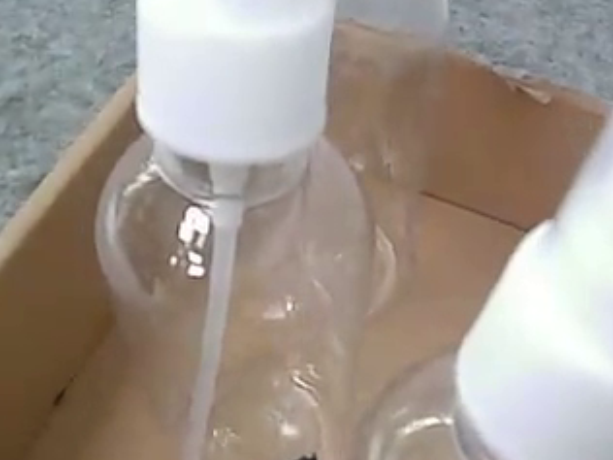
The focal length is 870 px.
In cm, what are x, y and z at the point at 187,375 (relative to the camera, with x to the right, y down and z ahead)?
(-2.0, 2.4, 14.6)

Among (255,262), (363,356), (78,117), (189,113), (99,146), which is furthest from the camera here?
(78,117)

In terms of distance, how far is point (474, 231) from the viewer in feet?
0.783

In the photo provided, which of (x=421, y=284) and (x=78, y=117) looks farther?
(x=78, y=117)

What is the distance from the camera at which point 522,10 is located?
30.2 cm

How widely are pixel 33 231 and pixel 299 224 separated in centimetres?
6.9

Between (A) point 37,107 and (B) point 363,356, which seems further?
(A) point 37,107

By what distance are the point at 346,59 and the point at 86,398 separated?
0.102 meters

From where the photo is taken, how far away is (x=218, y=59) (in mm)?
101

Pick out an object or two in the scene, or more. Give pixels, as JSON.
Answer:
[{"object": "bottle", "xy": [594, 332]}]

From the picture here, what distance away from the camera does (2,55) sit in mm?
276

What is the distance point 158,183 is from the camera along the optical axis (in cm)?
12.6

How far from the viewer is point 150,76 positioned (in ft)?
0.354

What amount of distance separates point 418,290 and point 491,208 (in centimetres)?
3.2

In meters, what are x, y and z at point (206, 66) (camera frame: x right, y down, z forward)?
(-0.011, -0.018, 0.102)

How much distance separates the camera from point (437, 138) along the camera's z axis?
22.6cm

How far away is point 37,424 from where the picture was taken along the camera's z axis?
195 millimetres

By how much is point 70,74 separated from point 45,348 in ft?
0.362
